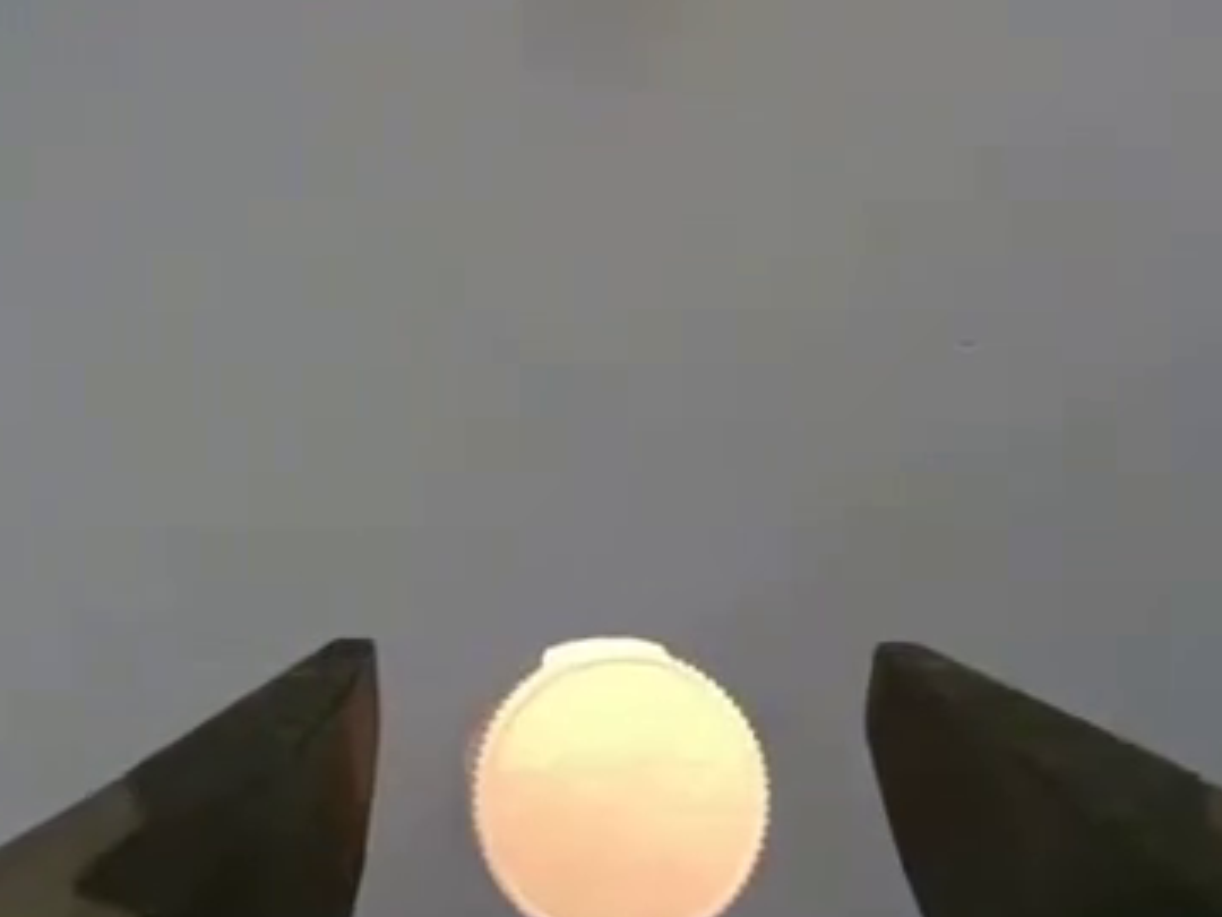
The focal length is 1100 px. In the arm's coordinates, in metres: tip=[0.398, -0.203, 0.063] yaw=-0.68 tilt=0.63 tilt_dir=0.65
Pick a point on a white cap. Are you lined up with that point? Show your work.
White cap: at (622, 769)
Spot straight below the gripper: (631, 687)
Gap right in the image ≈ -0.004 m
Gap up in the image ≈ -0.008 m
Image right, in the arm's axes = (cos(yaw), sin(yaw)) = (cos(-0.68), sin(-0.68)) = (0.778, -0.629)
Image up, in the arm's axes = (-sin(yaw), cos(yaw)) = (0.629, 0.778)
Move = gap right × image right + gap up × image up = -0.004 × (0.778, -0.629) + (-0.008) × (0.629, 0.778) = (-0.008, -0.004) m
Target = tip + move = (0.398, -0.203) + (-0.008, -0.004) = (0.390, -0.207) m
Length of the move = √((-0.008)² + (-0.004)²) = 0.009 m
Lined up (within 0.02 m)? 0.009 < 0.02, so yes
